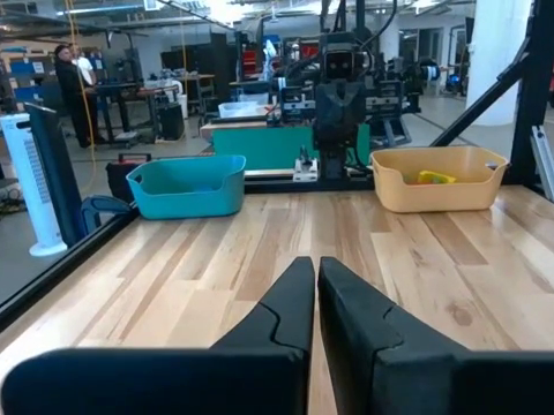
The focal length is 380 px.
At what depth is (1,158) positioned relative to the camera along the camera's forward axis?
12.455ft

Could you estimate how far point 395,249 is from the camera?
507 millimetres

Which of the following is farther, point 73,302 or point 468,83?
point 468,83

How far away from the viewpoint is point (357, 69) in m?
0.577

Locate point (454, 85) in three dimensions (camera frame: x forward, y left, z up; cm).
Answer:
(395.6, -189.7, 130.3)

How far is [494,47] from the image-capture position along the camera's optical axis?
11.317 ft

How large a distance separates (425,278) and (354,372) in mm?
400

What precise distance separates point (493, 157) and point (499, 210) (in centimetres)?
9.5

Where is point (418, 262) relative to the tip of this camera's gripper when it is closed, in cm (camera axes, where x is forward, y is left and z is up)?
(35.9, -16.7, -4.9)

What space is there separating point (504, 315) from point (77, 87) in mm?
4886

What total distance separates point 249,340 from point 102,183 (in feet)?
12.883

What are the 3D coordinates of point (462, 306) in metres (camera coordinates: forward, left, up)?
(0.379, -0.191, -0.102)

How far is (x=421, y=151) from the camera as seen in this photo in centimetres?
69.8

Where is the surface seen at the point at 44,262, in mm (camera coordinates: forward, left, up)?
(2461, 1525, -360)

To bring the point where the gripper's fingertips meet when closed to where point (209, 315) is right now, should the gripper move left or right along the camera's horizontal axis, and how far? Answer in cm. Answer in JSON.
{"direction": "left", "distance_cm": 8.4}

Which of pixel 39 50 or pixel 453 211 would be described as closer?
pixel 453 211

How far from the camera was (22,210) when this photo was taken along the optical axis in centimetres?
347.5

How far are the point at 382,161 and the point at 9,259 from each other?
2.759 meters

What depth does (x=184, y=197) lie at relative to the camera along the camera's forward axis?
657mm

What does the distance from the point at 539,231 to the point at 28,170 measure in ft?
8.979

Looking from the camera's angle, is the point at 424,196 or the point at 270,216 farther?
the point at 270,216

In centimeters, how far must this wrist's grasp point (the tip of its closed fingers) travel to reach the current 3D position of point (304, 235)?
46.3

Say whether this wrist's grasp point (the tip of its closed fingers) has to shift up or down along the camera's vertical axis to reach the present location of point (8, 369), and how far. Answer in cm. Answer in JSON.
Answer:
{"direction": "down", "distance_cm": 12.9}

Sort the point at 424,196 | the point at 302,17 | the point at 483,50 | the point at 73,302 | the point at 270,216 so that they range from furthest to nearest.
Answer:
the point at 302,17 > the point at 483,50 > the point at 270,216 > the point at 424,196 > the point at 73,302

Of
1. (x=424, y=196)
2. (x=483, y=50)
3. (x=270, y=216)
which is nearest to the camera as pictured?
(x=424, y=196)

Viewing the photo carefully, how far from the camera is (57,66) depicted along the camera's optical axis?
13.641 feet

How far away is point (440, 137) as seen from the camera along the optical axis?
708 mm
